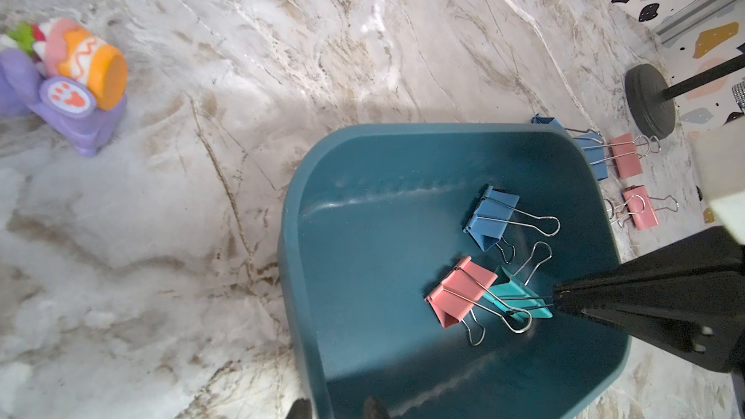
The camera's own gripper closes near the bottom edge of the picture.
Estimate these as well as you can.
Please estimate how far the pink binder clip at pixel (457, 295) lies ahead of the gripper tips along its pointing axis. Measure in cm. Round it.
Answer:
10 cm
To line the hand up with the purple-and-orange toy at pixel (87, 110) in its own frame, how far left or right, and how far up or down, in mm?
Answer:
left 99 mm and up 83 mm
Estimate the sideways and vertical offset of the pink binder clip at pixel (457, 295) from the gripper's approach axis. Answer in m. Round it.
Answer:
right 0.08 m and down 0.03 m
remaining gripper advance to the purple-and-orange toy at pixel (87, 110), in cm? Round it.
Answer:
6 cm
